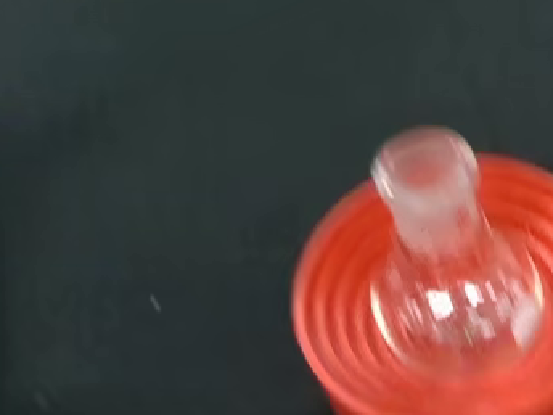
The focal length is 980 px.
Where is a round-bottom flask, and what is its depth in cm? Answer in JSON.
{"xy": [449, 266], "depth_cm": 26.6}
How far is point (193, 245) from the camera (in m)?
0.381
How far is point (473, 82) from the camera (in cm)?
40.3
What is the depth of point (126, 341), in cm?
35.9
